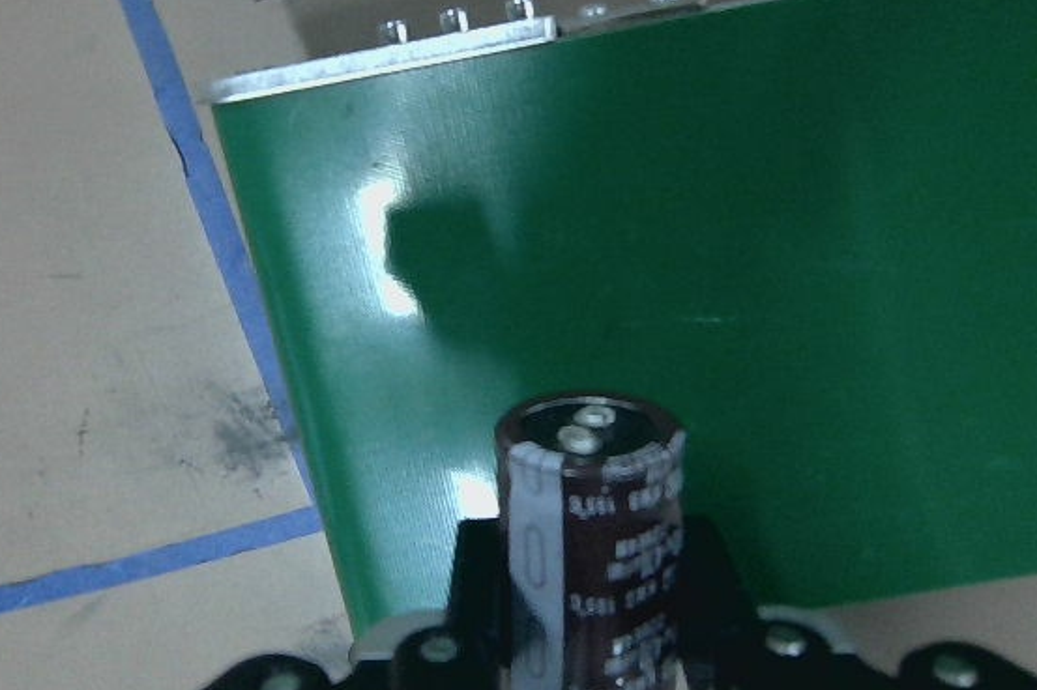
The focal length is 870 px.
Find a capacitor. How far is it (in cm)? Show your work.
Location: (588, 462)
Edge pixels: (506, 549), (680, 549)
Span in the image = 680 - 506 = 174 px
True span ≈ 2.7 cm
Depth = focal length * true span / span in the image = 870 * 2.7 / 174 = 13.5 cm
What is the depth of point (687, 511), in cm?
21.3
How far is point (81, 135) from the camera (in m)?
0.264
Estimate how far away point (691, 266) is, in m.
0.199
